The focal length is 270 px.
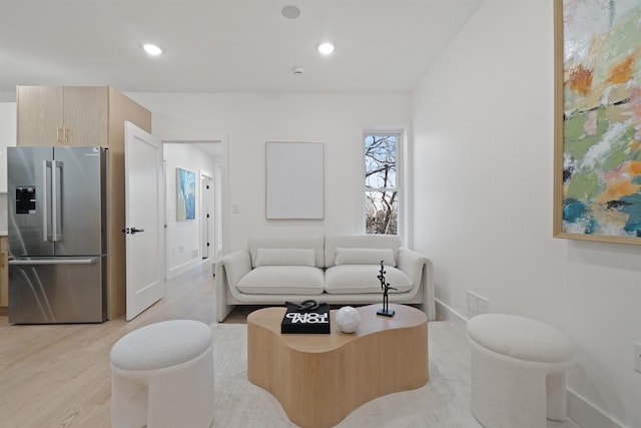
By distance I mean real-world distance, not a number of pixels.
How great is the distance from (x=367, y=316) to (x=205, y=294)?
2562mm

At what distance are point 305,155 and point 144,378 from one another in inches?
112

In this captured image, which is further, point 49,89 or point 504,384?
point 49,89

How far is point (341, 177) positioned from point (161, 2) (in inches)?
93.7

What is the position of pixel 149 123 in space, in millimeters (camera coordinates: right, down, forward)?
(-2184, -1153, 3492)

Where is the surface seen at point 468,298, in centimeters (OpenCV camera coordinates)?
(124, 71, 229)

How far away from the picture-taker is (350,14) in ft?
7.01

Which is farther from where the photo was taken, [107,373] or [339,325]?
[107,373]

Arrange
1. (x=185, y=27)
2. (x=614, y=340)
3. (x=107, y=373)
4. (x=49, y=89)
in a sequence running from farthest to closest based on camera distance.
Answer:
(x=49, y=89), (x=185, y=27), (x=107, y=373), (x=614, y=340)

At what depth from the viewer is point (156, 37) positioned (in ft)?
7.91

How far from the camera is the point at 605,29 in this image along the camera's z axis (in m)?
1.19

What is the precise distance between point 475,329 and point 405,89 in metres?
3.03

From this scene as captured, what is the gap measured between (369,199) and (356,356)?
256cm

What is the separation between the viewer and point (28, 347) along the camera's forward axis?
2.18 meters

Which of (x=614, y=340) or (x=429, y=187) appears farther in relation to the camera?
(x=429, y=187)

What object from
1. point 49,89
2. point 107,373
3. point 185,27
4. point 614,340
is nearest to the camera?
point 614,340

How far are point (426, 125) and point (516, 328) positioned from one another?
238 centimetres

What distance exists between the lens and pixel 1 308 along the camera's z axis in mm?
2830

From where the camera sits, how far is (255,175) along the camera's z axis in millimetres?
3529

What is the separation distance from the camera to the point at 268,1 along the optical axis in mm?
2014

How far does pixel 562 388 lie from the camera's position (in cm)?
129

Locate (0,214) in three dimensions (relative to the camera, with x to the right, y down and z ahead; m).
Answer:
(-3.77, 0.00, 3.22)

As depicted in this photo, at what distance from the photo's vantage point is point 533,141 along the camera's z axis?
1606 mm
